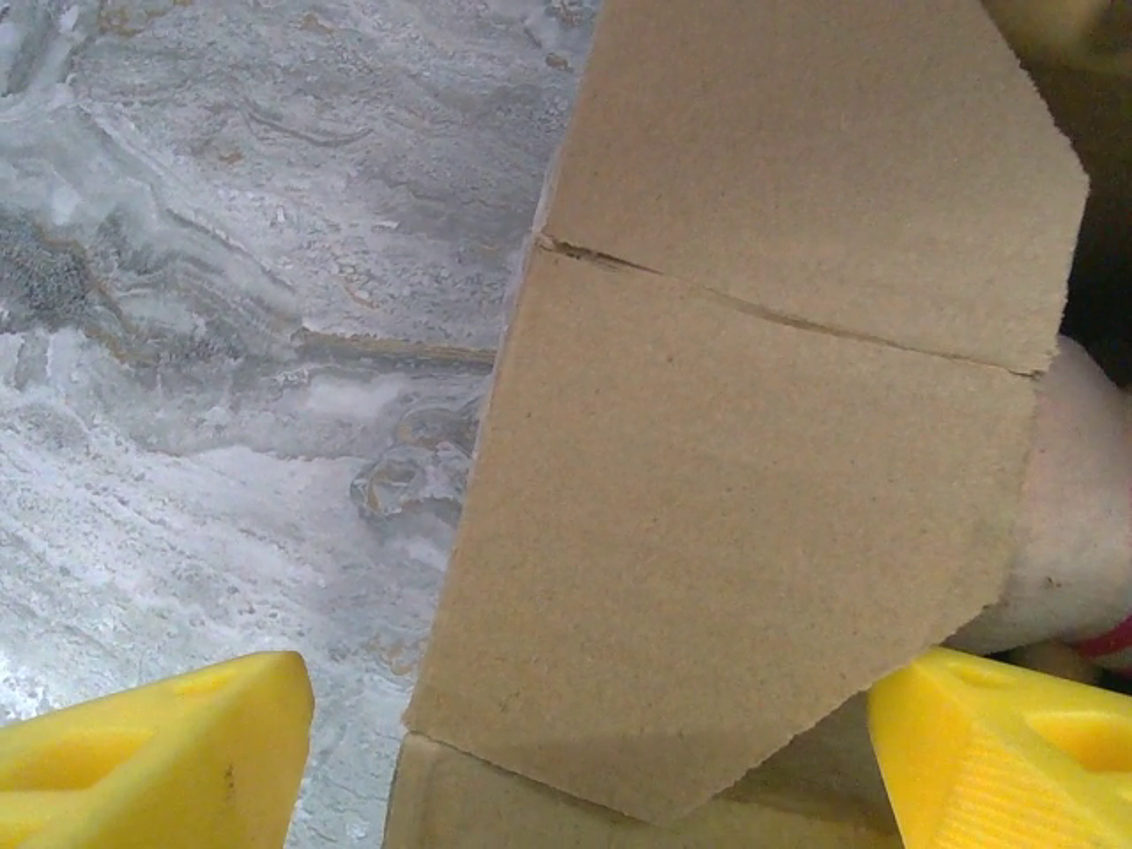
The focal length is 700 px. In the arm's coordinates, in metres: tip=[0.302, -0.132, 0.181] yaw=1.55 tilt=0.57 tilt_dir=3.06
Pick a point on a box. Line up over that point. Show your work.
Box: at (787, 305)
Spot straight below the gripper: (584, 686)
Gap right in the image: about 0.025 m
Gap up in the image: about 0.049 m
Image right, in the arm's axes = (cos(yaw), sin(yaw)) = (cos(1.55), sin(1.55)) = (0.021, 1.000)
Image up, in the arm's axes = (-sin(yaw), cos(yaw)) = (-1.000, 0.021)
Move = gap right * image right + gap up * image up = 0.025 * (0.021, 1.000) + 0.049 * (-1.000, 0.021) = (-0.048, 0.026) m
New position = tip + move = (0.302, -0.132) + (-0.048, 0.026) = (0.254, -0.106) m
Distance to move = sqrt((-0.048)^2 + 0.026^2) = 0.055 m
Lined up before the move (within 0.02 m)? 0.055 >= 0.02, so no
